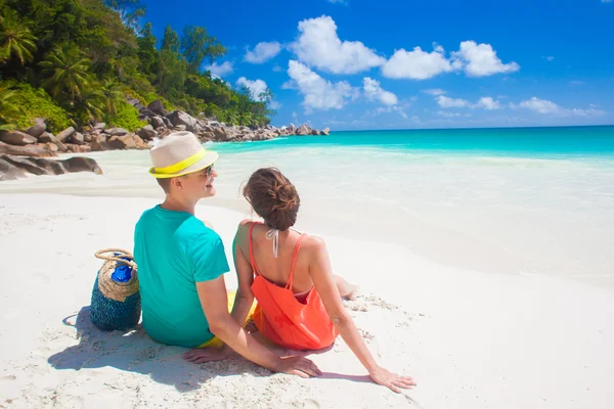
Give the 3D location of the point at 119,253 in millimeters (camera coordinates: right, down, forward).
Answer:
(-1196, 310, 2533)

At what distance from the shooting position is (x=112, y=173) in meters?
11.0

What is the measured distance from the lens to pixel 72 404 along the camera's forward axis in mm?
1760

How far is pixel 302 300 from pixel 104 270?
1.19m

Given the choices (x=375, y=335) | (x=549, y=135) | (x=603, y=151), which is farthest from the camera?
(x=549, y=135)

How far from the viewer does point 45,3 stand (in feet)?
75.1

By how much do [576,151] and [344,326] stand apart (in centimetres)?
2461

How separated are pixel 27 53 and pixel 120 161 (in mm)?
12612

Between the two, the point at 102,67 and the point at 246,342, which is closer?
the point at 246,342

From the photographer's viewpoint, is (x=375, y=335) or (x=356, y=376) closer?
(x=356, y=376)

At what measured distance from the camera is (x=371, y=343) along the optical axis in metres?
2.49

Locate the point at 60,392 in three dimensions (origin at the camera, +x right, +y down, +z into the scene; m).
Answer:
(-1.13, 0.86, 1.83)

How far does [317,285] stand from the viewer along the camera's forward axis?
204 centimetres

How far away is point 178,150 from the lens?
1.88 meters

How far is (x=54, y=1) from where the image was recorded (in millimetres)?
23156

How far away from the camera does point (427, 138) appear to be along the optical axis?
2051 inches

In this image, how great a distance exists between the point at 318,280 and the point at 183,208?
0.77m

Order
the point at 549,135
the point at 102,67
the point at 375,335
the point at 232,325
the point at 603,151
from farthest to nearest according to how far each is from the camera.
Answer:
the point at 549,135
the point at 102,67
the point at 603,151
the point at 375,335
the point at 232,325

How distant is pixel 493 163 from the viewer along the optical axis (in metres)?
15.6

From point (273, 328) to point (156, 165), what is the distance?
3.75ft

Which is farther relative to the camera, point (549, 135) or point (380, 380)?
point (549, 135)

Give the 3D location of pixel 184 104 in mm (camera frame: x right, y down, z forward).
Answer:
(-13815, -11272, 44938)

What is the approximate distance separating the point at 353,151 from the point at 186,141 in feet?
75.5
